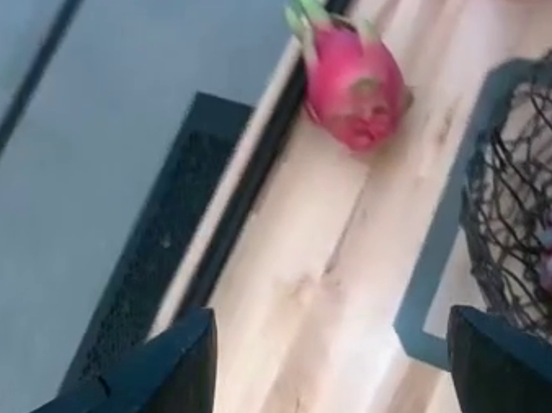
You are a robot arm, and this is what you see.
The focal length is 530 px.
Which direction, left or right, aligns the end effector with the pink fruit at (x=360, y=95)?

Right

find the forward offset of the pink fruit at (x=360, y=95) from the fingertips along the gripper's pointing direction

0.371 metres

